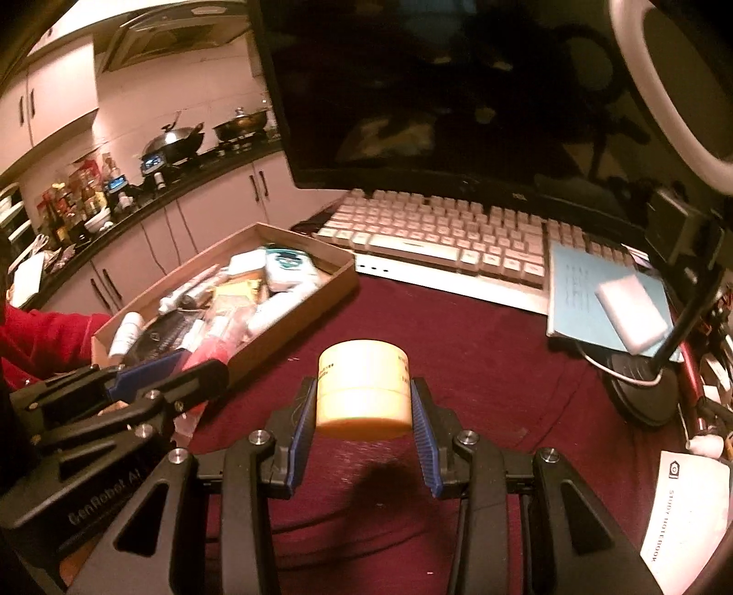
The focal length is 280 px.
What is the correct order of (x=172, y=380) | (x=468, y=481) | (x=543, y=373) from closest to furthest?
1. (x=468, y=481)
2. (x=172, y=380)
3. (x=543, y=373)

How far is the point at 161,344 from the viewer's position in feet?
0.725

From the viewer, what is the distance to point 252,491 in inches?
2.15

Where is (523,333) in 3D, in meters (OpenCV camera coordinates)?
(0.152, 0.023, 0.235)

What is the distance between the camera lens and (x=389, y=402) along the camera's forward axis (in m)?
0.100

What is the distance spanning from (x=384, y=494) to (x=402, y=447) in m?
0.036

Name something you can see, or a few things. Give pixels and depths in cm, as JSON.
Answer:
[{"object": "yellow jar", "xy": [363, 389], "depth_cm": 10.2}, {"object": "counter", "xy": [481, 366], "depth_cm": 21.7}]

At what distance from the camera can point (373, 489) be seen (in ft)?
0.509

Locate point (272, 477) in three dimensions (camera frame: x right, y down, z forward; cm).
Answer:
(-2.5, 4.6, 6.5)

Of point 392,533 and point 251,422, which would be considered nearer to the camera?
point 392,533

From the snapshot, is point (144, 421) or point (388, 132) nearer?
point (144, 421)

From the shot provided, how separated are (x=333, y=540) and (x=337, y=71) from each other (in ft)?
1.577

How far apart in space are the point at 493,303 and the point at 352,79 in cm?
33.0

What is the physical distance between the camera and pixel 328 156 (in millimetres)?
384

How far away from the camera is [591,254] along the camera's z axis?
0.793 feet

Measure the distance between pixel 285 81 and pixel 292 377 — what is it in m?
0.406

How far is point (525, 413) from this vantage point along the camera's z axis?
17.9 cm

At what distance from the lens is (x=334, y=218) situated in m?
0.373
